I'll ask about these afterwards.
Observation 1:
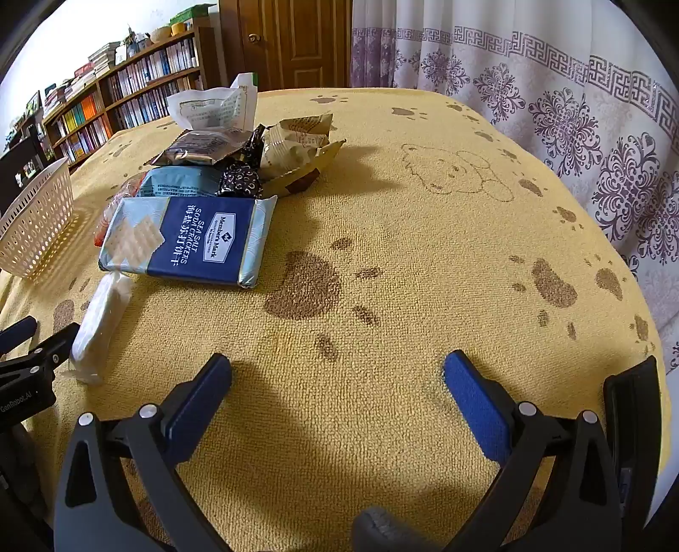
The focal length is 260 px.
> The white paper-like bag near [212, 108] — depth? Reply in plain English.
Around 0.176 m.
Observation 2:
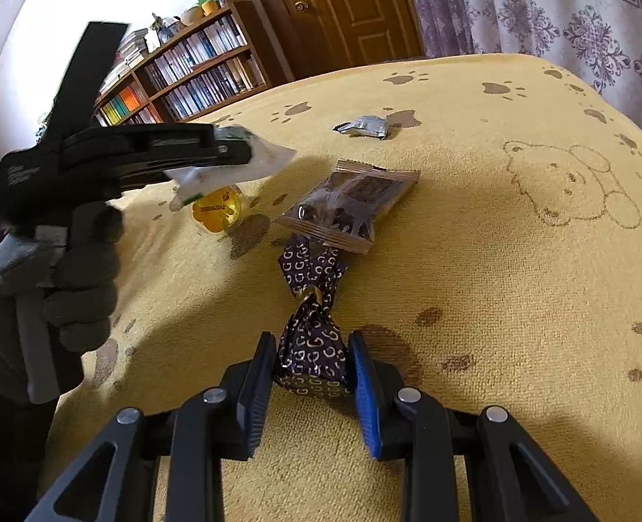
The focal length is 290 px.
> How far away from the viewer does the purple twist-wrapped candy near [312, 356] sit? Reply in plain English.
The camera is 0.102 m from the purple twist-wrapped candy near [312, 356].
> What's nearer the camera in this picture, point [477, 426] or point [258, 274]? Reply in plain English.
point [477, 426]
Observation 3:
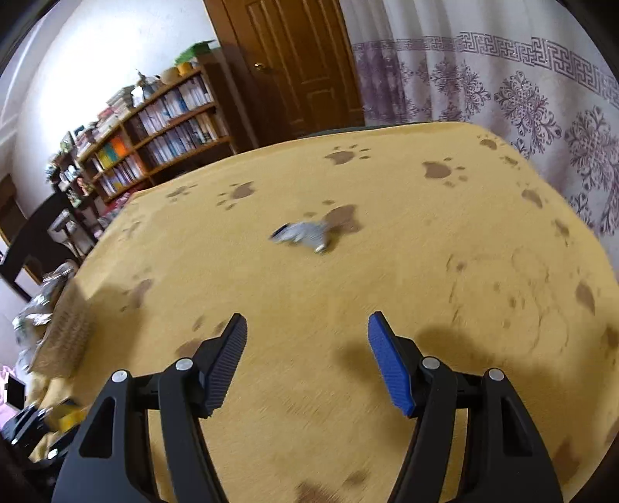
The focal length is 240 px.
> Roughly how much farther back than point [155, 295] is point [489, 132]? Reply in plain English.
About 0.049 m further away.
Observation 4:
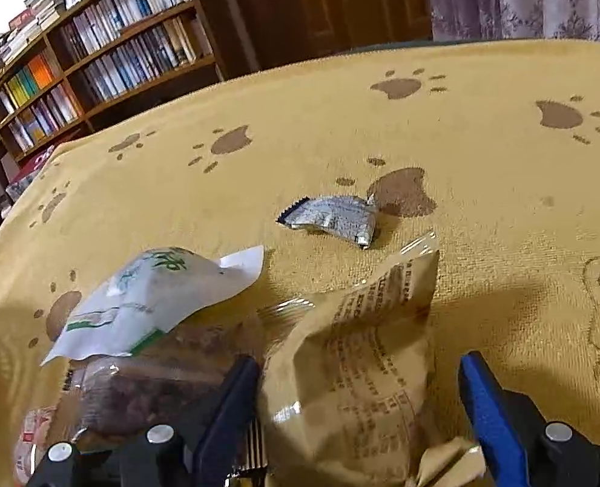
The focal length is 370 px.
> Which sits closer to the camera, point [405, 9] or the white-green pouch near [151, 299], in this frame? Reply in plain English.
Going with the white-green pouch near [151, 299].
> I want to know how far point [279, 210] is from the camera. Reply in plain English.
It's roughly 0.222 m from the lens.
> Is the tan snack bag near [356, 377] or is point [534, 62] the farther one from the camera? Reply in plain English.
The farther one is point [534, 62].
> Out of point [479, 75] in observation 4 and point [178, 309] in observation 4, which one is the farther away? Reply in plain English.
Point [479, 75] in observation 4 is farther.
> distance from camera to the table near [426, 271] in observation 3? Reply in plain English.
It's about 0.162 m away.
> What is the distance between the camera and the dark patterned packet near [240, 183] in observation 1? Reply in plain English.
Depth: 0.151 m.
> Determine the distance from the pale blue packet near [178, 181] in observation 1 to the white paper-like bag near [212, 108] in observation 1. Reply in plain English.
roughly 0.086 m
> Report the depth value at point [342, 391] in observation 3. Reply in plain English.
I'd say 0.124 m.
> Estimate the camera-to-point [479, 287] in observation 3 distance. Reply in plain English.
The camera is 0.139 m from point [479, 287] in observation 3.
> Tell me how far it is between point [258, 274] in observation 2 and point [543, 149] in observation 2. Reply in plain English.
Straight line: 0.237 m.
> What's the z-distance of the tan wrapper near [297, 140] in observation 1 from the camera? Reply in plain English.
I'd say 0.160 m.
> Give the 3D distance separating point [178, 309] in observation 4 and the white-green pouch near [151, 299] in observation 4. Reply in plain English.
It comes to 0.012 m.
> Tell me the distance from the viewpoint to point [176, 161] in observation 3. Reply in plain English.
It's about 1.464 m away.
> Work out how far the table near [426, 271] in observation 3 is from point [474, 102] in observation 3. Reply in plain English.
Roughly 0.481 m.
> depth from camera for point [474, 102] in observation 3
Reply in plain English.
0.343 m.
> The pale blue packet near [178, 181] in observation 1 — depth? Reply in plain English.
The pale blue packet near [178, 181] in observation 1 sits about 0.151 m away.
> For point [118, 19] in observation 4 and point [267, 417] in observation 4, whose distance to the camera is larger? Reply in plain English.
Point [118, 19] in observation 4.
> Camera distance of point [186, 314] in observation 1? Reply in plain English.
0.127 m or so.
